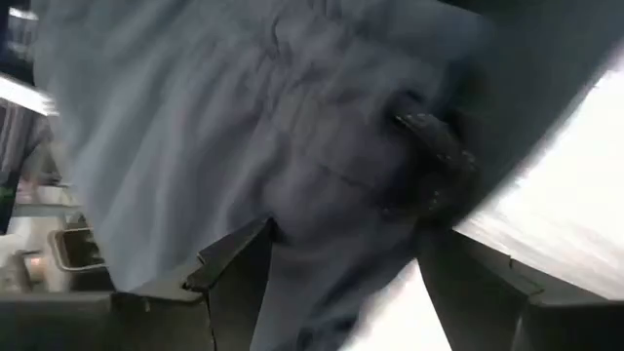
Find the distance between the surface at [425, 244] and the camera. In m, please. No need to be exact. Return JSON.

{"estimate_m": 0.10}

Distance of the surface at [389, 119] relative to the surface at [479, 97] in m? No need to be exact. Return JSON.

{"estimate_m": 0.03}

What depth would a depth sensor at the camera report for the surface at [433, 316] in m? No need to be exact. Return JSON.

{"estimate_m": 0.12}

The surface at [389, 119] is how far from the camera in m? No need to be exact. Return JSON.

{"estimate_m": 0.10}

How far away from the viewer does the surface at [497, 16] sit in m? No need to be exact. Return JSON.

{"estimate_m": 0.10}

